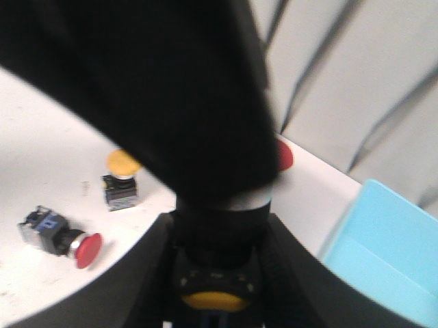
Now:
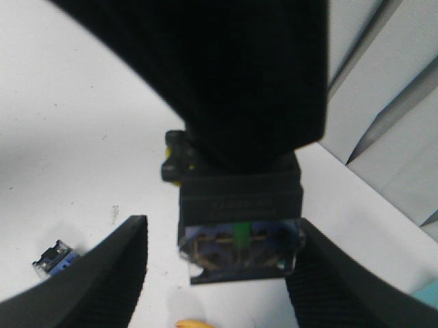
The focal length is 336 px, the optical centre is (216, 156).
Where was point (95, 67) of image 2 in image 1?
hidden
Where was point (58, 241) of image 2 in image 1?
[38, 206]
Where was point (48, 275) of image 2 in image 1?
[34, 231]
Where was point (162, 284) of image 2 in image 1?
[135, 237]
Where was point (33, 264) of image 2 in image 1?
[19, 224]
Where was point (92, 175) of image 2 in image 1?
[60, 160]
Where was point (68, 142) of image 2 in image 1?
[35, 135]
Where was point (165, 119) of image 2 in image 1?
hidden
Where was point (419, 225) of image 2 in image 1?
[346, 173]
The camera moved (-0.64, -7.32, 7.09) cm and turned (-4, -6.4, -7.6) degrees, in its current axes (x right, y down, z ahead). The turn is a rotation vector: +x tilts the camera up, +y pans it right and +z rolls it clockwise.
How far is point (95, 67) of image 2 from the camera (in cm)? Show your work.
In image 1: hidden, so can't triangulate
Depth by eye ≈ 50.1 cm
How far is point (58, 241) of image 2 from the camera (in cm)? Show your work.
In image 1: (38, 206)
Lens distortion: small
Without the rotation = (38, 206) rotated by (4, 6.4, 7.6) degrees = (81, 160)
Parallax in y = 160 - 241 = -81 px
Pixels from centre = 160 - 156 = 4 px
Depth = (focal length · move down - pixels from centre · move ahead) / parallax = (336 · (-7.32) - 4 · 7.09) / (-81) = (-2459.52 - 28.36) / (-81) = -2487.88 / (-81) = 30.7 cm
